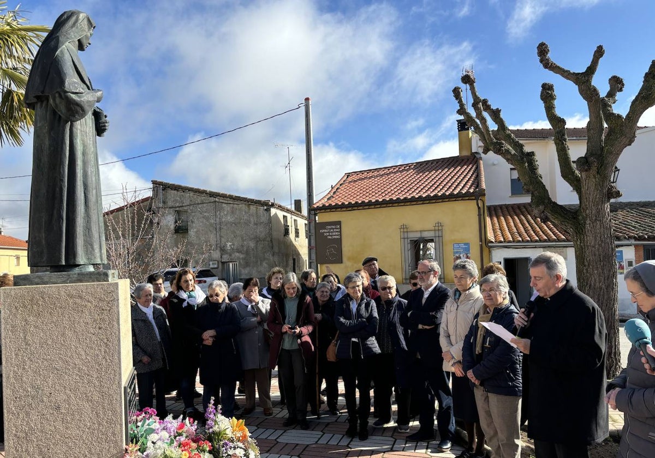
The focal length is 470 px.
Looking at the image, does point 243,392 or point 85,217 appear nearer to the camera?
point 85,217

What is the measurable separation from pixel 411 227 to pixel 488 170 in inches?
222

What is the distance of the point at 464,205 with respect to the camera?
15.0m

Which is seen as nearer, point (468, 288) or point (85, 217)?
point (85, 217)

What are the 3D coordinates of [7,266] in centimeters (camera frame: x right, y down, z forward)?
(-2361, 280, 3494)

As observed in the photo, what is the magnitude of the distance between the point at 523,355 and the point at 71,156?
13.0 feet

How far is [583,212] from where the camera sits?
643 centimetres

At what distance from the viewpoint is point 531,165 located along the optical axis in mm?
7086

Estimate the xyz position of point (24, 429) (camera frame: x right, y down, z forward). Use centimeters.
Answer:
(-167, 111, 262)

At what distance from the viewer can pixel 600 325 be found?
3.02 meters

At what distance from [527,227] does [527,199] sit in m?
3.47

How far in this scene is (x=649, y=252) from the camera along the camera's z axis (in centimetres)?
1464

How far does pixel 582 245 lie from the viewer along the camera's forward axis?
6453mm

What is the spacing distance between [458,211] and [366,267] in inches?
350

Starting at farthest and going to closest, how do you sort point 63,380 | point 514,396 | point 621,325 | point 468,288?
1. point 621,325
2. point 468,288
3. point 514,396
4. point 63,380

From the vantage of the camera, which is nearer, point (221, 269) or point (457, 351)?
point (457, 351)

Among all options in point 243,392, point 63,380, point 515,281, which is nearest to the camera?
point 63,380

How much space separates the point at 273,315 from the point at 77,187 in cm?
306

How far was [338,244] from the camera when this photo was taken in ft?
54.1

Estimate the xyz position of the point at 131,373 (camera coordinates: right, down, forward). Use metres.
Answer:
(-1.30, 0.96, 3.15)

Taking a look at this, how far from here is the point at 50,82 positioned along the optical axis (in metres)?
2.84

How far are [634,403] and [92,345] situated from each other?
9.54ft

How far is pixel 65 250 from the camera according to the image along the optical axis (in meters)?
2.88
